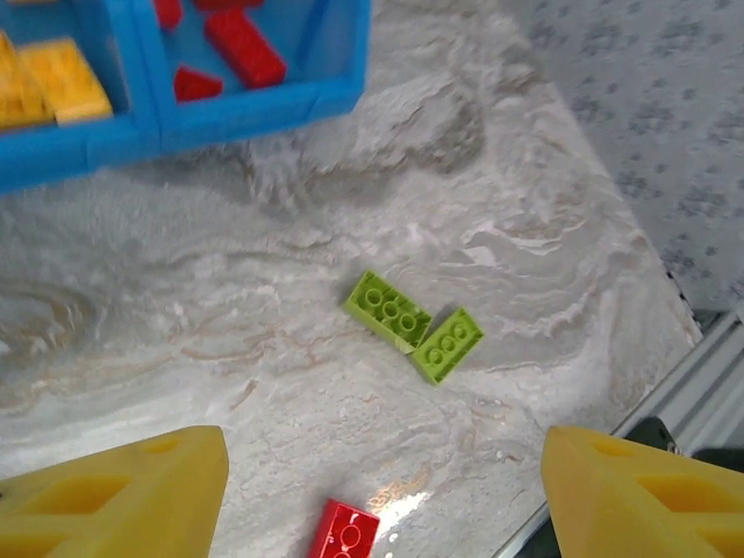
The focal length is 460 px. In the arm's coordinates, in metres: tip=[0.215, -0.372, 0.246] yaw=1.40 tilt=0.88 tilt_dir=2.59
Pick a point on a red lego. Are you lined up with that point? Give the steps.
Red lego: at (347, 533)
Spot straight below the gripper: (233, 447)
Error right in the image ≈ 0.071 m
Error up in the image ≈ -0.050 m
Image right, in the arm's axes = (cos(yaw), sin(yaw)) = (cos(1.40), sin(1.40)) = (0.170, 0.985)
Image up, in the arm's axes = (-sin(yaw), cos(yaw)) = (-0.985, 0.170)
Move = error right × image right + error up × image up = 0.071 × (0.170, 0.985) + (-0.050) × (-0.985, 0.170) = (0.061, 0.061) m
New position = tip + move = (0.215, -0.372) + (0.061, 0.061) = (0.276, -0.311) m
Distance to move = √(0.061² + 0.061²) = 0.086 m
Lined up (within 0.02 m)? 0.086 ≥ 0.02, so no
